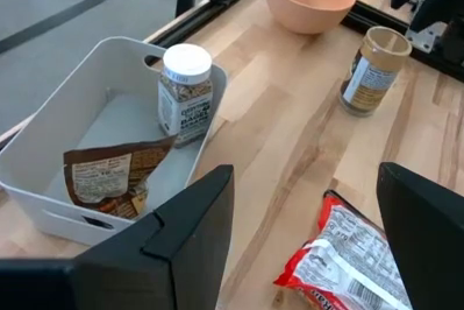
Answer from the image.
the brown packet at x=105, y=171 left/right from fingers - left by 0.134 metres
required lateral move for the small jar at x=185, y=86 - left
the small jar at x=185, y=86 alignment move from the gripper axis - left by 0.093 metres and down by 0.041 metres
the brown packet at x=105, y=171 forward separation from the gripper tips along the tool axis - 0.147 metres
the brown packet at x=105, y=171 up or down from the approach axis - down
